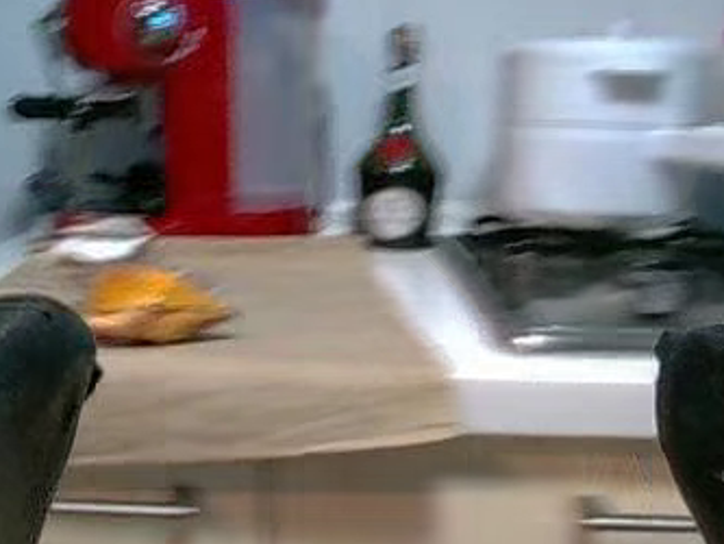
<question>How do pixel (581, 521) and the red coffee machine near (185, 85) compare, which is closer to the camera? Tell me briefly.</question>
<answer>Looks like pixel (581, 521).</answer>
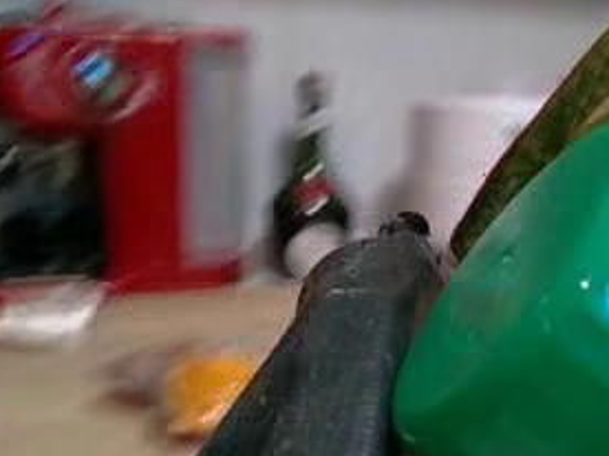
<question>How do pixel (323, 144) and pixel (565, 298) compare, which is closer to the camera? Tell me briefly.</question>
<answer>Looks like pixel (565, 298).</answer>
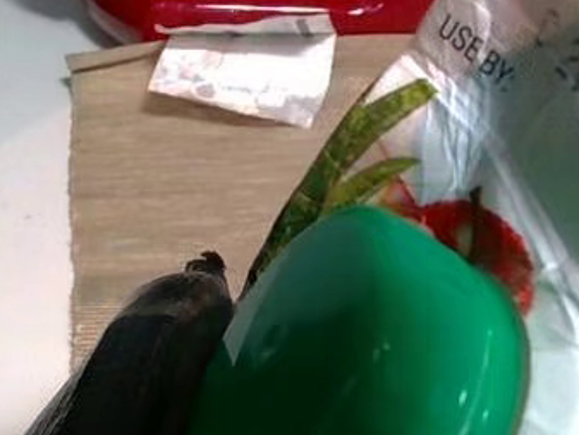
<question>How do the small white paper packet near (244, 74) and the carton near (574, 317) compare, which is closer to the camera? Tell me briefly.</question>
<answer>Looks like the carton.</answer>
